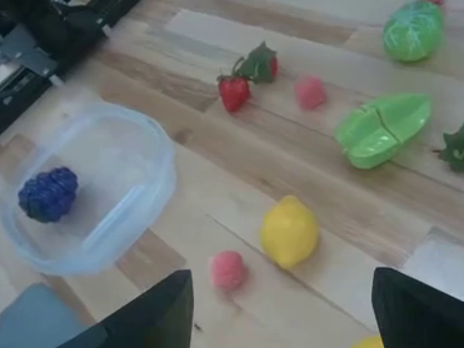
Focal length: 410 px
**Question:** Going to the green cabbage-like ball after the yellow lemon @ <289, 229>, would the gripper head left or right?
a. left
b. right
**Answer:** b. right

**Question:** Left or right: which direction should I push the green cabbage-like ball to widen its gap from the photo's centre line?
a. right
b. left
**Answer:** a. right

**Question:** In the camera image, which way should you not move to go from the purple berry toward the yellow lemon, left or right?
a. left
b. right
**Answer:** a. left

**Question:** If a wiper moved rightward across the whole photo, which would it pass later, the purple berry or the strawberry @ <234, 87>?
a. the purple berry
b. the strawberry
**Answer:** b. the strawberry

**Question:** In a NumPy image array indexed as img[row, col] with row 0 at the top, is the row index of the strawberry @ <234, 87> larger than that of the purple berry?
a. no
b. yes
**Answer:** a. no

